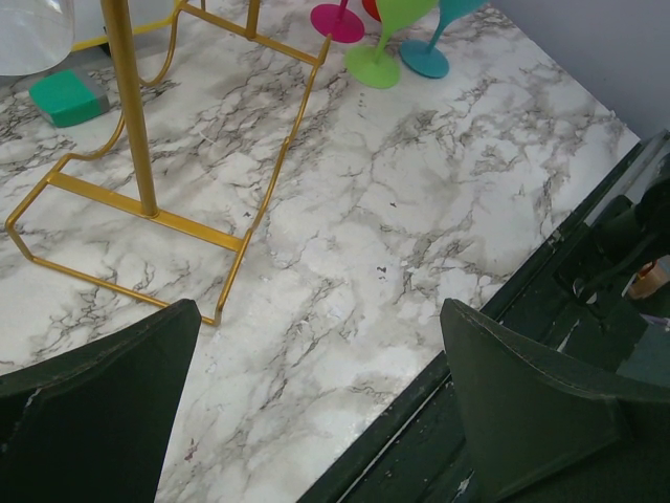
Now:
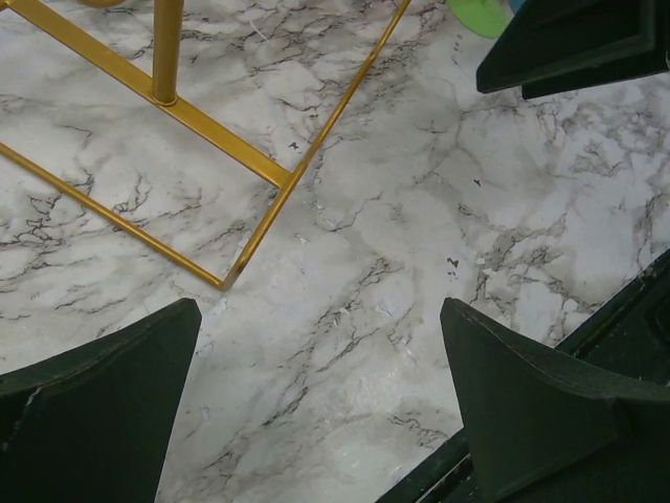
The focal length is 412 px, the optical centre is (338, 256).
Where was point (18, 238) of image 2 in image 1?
[78, 321]
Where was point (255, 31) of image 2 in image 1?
[204, 139]
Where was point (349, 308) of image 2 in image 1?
[307, 319]
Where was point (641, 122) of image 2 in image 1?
[531, 118]
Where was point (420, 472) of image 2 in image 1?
[379, 422]
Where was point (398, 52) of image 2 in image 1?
[314, 122]
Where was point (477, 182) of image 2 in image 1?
[393, 205]
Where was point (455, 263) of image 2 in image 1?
[384, 269]
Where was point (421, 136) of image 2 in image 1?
[342, 181]
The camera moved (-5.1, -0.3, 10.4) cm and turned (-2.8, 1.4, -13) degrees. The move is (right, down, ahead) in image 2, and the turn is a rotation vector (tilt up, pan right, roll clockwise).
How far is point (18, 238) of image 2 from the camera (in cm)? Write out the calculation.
Same point in image 1: (78, 321)
Lens distortion: small
Corrected for the turn = (78, 321) rotated by (2.8, -1.4, 13) degrees = (59, 240)
Parallax in x = 59 - 18 = 41 px
Pixels from centre = 59 - 338 = -279 px
Depth = (focal length * move right - pixels from centre * move ahead) / parallax = (412 * (-5.1) - (-279) * 10.4) / 41 = (-2101.2 - (-2901.6)) / 41 = 800.4 / 41 = 19.5 cm
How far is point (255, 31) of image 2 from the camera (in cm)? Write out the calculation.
Same point in image 1: (204, 139)
Lens distortion: small
Corrected for the turn = (204, 139) rotated by (2.8, -1.4, 13) degrees = (223, 87)
Parallax in y = 87 - 31 = 56 px
Pixels from centre = 87 - 256 = -169 px
Depth = (focal length * move down - pixels from centre * move ahead) / parallax = (412 * (-0.3) - (-169) * 10.4) / 56 = (-123.6 - (-1757.6)) / 56 = 1634 / 56 = 29.2 cm
